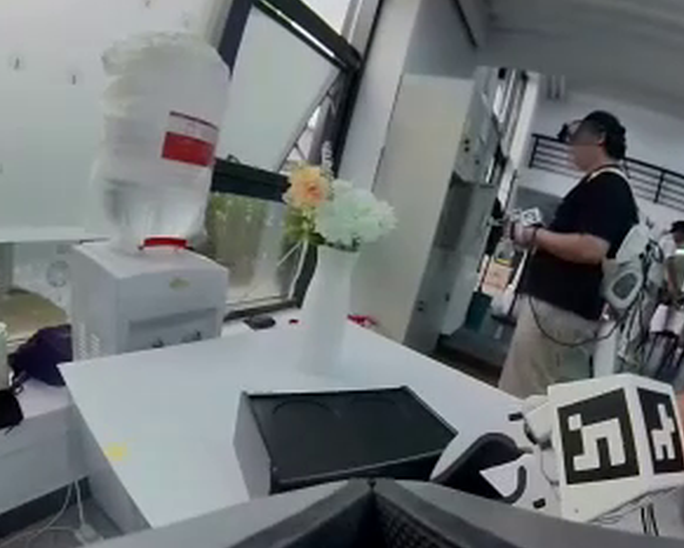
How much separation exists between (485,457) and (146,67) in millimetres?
869

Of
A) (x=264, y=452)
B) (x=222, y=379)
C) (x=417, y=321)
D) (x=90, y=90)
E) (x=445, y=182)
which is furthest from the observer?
(x=417, y=321)

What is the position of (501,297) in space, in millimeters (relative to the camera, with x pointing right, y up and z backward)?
(1987, -274, -4153)

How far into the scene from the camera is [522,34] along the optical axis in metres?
2.55

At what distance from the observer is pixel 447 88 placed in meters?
1.75

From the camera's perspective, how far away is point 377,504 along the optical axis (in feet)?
0.30

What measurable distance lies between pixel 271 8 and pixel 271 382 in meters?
1.62

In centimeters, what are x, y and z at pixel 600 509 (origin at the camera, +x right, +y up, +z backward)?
(14.4, -13.0, -14.4)

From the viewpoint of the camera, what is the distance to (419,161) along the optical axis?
1841 millimetres

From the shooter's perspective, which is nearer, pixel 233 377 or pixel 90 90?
pixel 233 377

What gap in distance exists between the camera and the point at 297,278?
2.24 metres

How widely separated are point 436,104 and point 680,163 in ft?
15.56

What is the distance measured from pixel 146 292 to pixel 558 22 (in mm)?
3295

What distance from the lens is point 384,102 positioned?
193.8 centimetres

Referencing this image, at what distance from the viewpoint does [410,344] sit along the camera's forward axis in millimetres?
2044

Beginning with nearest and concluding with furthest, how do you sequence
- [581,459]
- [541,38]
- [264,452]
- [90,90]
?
[581,459] → [264,452] → [90,90] → [541,38]

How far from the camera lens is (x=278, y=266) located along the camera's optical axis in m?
2.28

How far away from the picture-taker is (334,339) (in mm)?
650

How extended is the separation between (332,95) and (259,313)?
1.37 metres

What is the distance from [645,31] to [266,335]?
10.500 feet

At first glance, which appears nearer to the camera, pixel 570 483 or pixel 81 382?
pixel 570 483

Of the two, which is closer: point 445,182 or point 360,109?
point 445,182

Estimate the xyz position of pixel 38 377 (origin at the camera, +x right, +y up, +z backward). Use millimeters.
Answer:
(-928, -293, -876)
